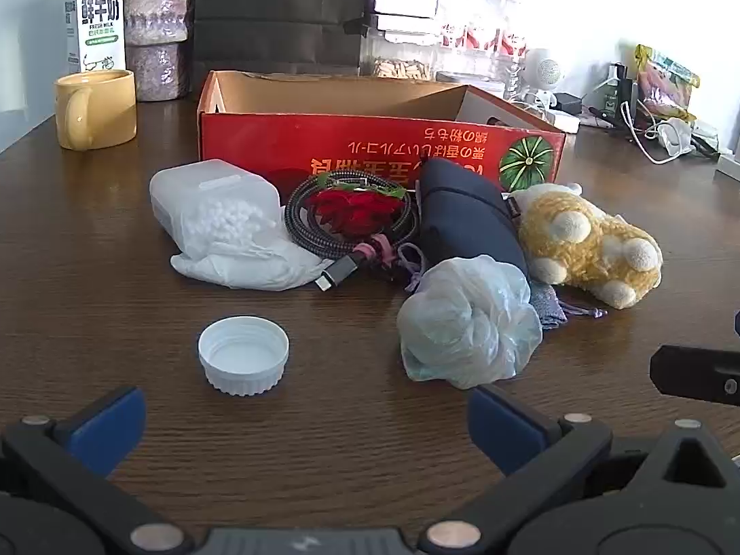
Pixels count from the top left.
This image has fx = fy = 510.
(1) In a horizontally mirrored copy of this shot, the red flower at pixel (355, 216) sits on which side of the dark blue pouch at pixel (470, 216), right or left?
Solution: Right
(2) A person stands across from the camera looking straight at it. To that person, is the white lid at pixel (244, 346) on the left or right side of the yellow plush toy at pixel (586, 243)?
Solution: Right
(3) Moving a pointer leftward across the image, is the white lid at pixel (244, 346) reached after the yellow mug at pixel (97, 108)?
Solution: No
(4) If the yellow mug at pixel (97, 108) had been mistakenly moved to exactly where the yellow plush toy at pixel (586, 243) is, which way would it need to go back in the image, right or left?
Solution: Left
